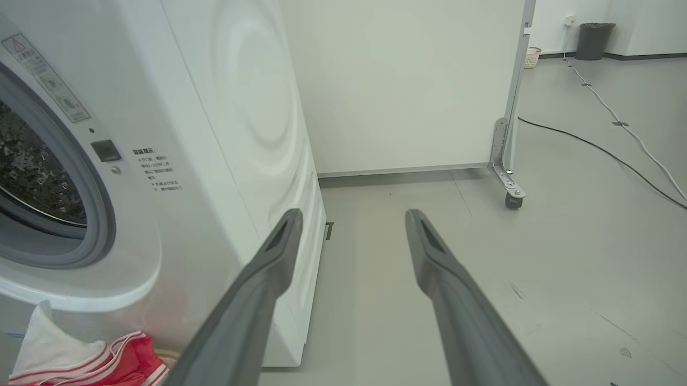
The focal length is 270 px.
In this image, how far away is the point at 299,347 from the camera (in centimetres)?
49.8

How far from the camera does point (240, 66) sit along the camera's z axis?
347mm

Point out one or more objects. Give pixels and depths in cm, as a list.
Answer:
- caster (514, 201): 79.6 cm
- dark bin (593, 41): 231.4 cm

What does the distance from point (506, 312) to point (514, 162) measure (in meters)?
0.73

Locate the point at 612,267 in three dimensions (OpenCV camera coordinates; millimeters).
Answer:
(660, 134, 604)

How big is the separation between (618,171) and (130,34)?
4.519 feet

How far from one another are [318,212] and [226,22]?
513mm

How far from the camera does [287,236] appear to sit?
92 mm

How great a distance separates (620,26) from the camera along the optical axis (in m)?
2.16

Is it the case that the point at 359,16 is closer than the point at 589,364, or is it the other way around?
the point at 589,364

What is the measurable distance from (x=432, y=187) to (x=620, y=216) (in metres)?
0.55

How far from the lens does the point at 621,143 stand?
1055 millimetres

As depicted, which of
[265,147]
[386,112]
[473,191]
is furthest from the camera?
[473,191]

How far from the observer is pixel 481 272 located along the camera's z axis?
2.136 feet

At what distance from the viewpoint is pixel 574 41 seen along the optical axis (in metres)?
2.49

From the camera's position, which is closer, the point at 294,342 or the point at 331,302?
the point at 294,342

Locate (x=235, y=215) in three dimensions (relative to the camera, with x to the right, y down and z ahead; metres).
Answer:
(-0.123, 0.003, 0.310)

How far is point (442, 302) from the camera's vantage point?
71 millimetres
